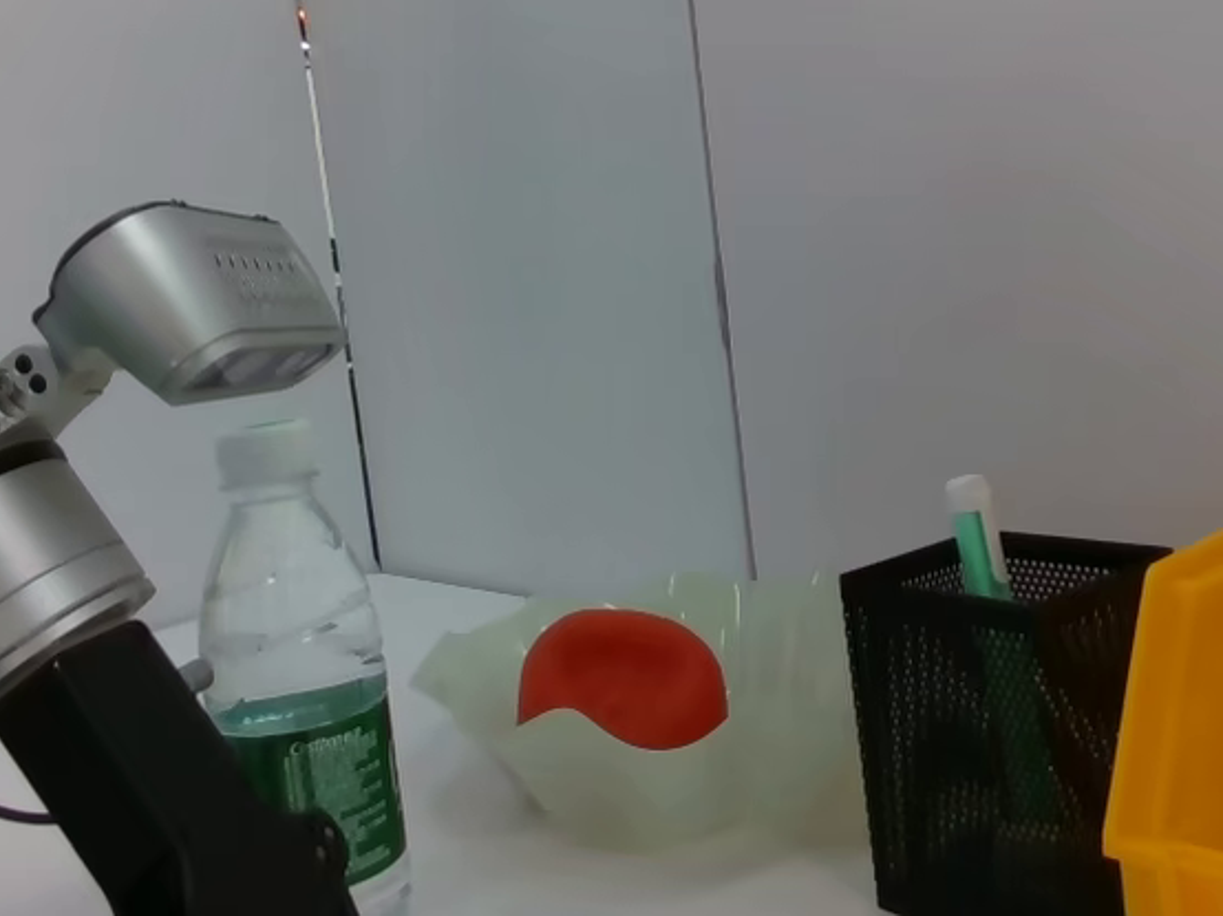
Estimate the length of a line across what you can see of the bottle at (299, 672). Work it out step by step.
True span ~ 5.5 cm
Edge pixels: (213, 683), (384, 662)
Apparent span = sqrt((384 - 213)**2 + (683 - 662)**2) = 172 px
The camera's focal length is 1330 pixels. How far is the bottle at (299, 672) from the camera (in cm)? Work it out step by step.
Distance = focal length * true span / apparent span = 1330 * 5.5 / 172 = 42.5 cm
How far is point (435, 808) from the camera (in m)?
0.56
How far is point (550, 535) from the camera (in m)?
0.88
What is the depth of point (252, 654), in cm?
42.8
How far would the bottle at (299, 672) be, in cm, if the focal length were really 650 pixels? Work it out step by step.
Distance = focal length * true span / apparent span = 650 * 5.5 / 172 = 20.8 cm
